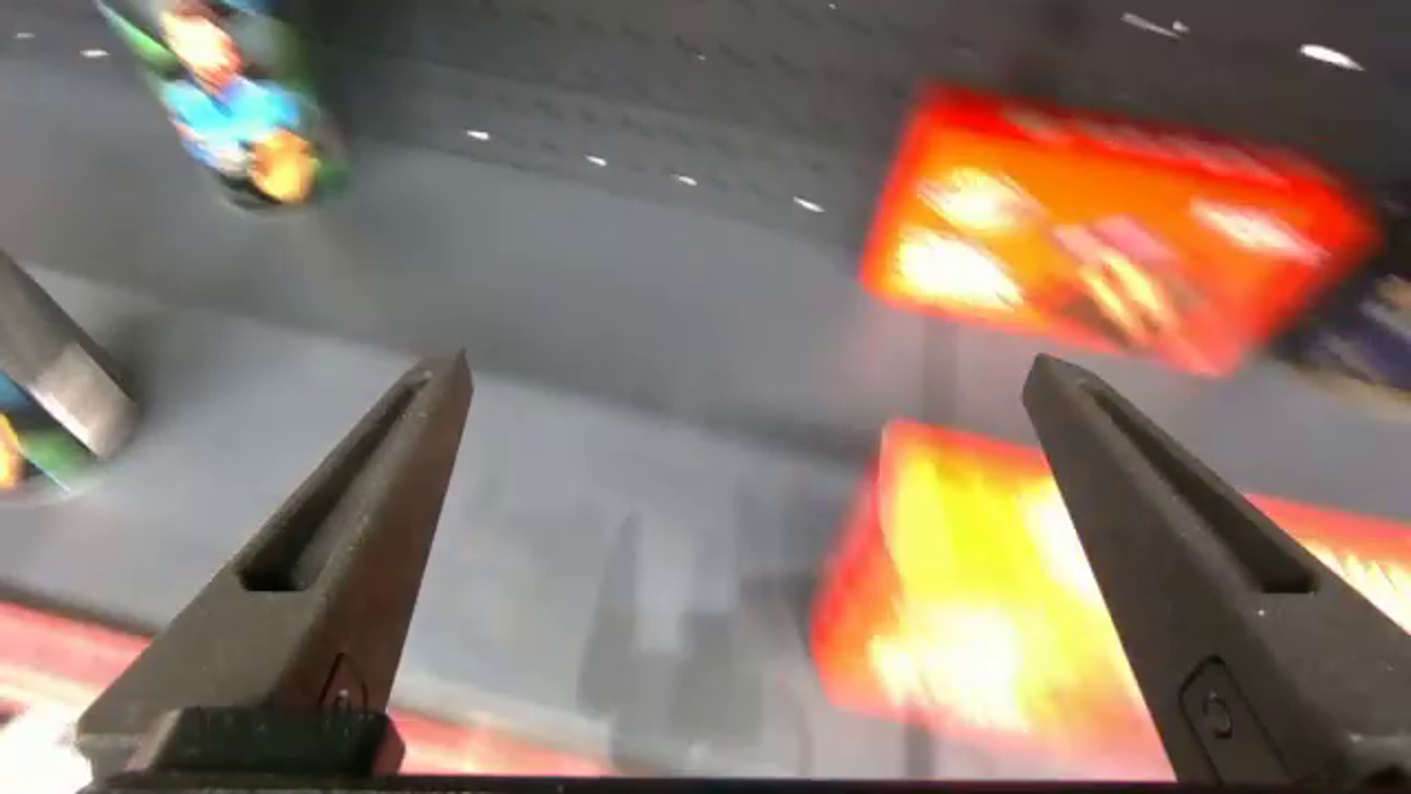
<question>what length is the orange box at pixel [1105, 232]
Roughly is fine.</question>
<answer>227mm.</answer>
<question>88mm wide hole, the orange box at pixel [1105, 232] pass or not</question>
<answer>No.</answer>
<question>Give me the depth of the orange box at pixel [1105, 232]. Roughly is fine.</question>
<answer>355mm.</answer>
